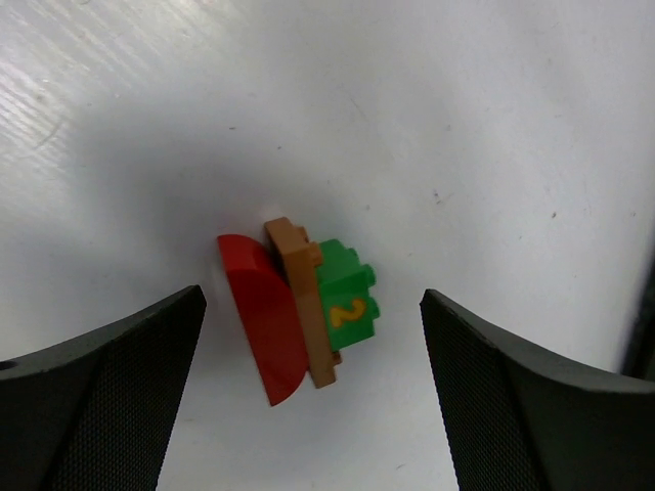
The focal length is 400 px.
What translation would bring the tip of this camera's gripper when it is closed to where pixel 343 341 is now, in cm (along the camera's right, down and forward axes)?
(1.3, 1.8, 0.6)

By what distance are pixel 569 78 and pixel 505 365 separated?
0.529ft

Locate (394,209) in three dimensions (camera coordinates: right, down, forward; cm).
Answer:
(3.0, -1.7, 17.7)

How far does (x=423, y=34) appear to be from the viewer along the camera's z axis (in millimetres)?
151

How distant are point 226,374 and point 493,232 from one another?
147 mm

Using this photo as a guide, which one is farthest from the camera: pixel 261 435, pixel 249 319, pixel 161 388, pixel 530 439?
pixel 261 435

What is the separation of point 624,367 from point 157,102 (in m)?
0.349

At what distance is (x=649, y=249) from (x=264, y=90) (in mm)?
259

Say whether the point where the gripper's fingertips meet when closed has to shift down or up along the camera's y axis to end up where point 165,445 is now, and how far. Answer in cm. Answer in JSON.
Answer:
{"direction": "down", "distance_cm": 4.2}

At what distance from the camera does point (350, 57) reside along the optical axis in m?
0.146

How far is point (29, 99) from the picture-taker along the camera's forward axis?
0.119 m

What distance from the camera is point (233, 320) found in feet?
0.563

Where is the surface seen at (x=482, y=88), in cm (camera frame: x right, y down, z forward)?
(6.6, -6.8, 16.8)

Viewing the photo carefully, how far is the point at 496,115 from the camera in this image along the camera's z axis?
6.92 inches

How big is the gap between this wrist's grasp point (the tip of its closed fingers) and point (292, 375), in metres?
0.032

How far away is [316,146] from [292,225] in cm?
3.2

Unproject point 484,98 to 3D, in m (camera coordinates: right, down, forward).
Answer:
(0.068, -0.064, 0.171)

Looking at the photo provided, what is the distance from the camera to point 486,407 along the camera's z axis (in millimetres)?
89

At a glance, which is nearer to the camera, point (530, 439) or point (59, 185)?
point (530, 439)

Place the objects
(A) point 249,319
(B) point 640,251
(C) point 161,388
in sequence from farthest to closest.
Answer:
(B) point 640,251
(A) point 249,319
(C) point 161,388

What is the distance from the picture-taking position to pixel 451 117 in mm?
169

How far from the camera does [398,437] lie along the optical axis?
0.239m

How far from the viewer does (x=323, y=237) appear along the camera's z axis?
171mm

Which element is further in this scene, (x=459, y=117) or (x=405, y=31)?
(x=459, y=117)

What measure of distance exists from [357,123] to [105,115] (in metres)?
0.088

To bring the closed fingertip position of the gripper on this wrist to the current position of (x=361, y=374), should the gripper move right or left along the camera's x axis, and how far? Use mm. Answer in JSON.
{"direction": "right", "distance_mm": 24}

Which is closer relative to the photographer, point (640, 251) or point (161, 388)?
point (161, 388)
